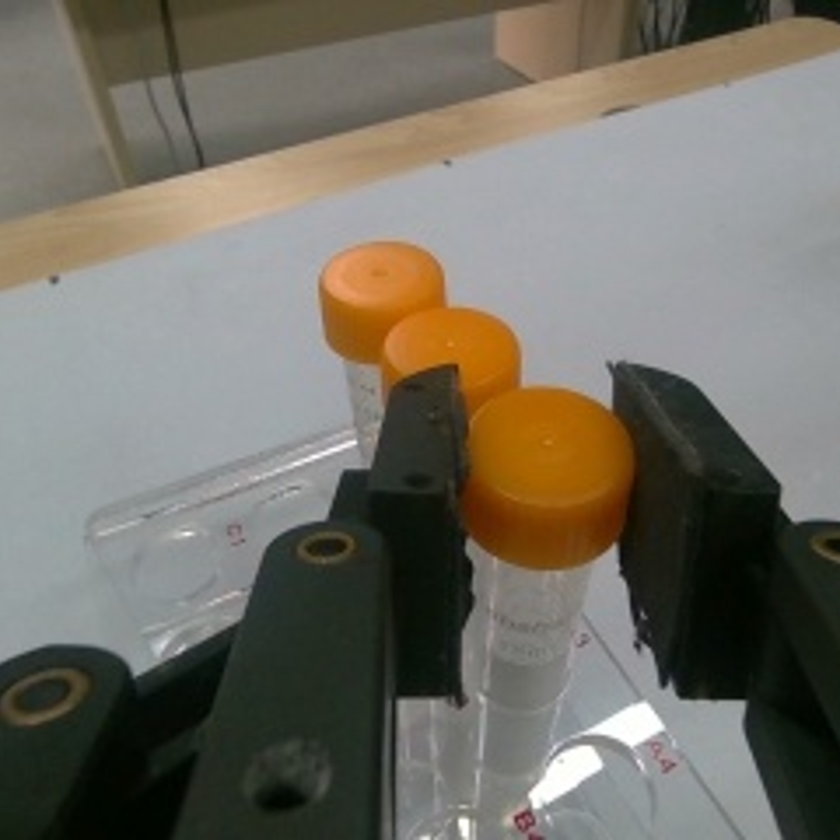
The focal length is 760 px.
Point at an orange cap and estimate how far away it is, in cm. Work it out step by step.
Location: (383, 274)
Endpoints: (326, 335), (423, 249)
Span in pixels = √((423 - 326)² + (335 - 249)²) = 130 px
Actual span ≈ 2.1 cm
Distance = focal length × actual span / span in pixels = 760 × 2.1 / 130 = 12.3 cm
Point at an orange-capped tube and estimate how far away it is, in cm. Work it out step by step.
Location: (439, 337)
Endpoints: (386, 338), (520, 375)
Span in pixels = √((520 - 386)² + (375 - 338)²) = 139 px
Actual span ≈ 1.8 cm
Distance = focal length × actual span / span in pixels = 760 × 1.8 / 139 = 9.8 cm
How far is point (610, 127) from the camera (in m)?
0.430
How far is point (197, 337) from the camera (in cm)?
30.2
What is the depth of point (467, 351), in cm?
9.4
